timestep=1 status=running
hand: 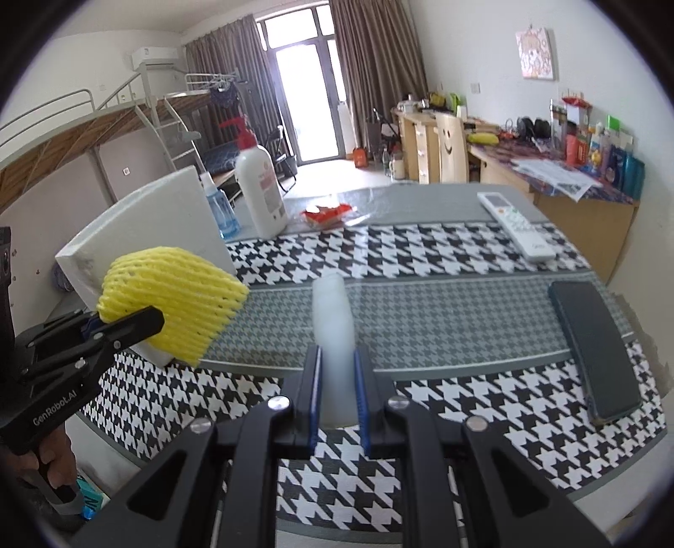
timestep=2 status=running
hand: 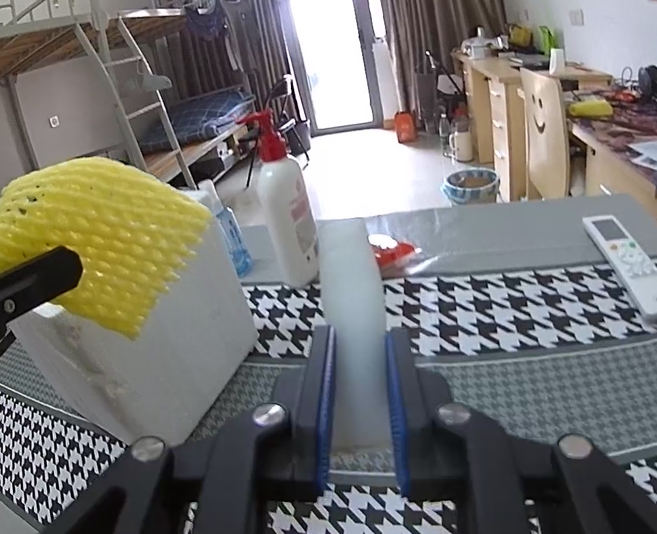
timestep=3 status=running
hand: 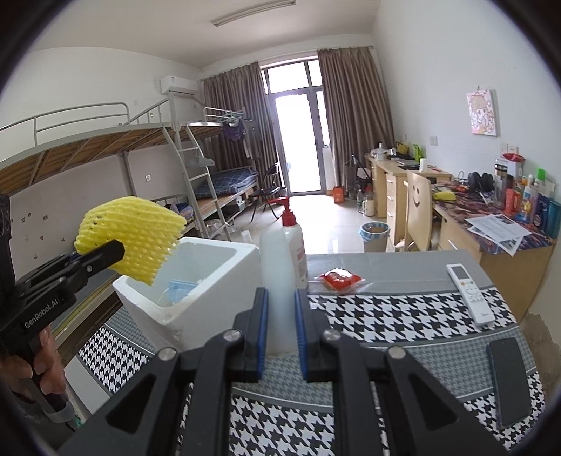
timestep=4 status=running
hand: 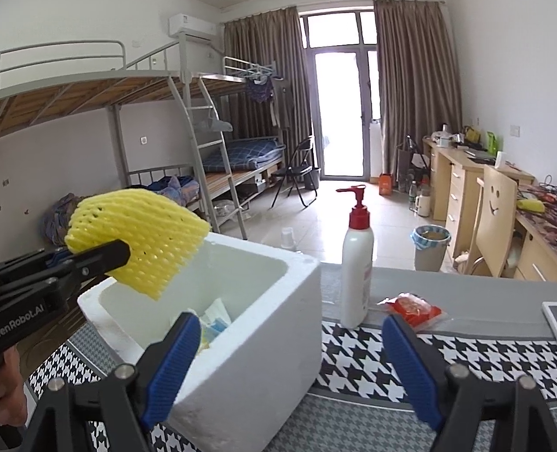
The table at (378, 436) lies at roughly 20.0 cm from the camera.
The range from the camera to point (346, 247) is 32.0 cm.
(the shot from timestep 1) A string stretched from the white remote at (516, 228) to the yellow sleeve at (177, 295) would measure 37.7 cm.
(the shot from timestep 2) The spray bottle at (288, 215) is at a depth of 42.1 cm.
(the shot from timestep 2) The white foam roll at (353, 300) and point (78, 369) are 21.1 cm apart.
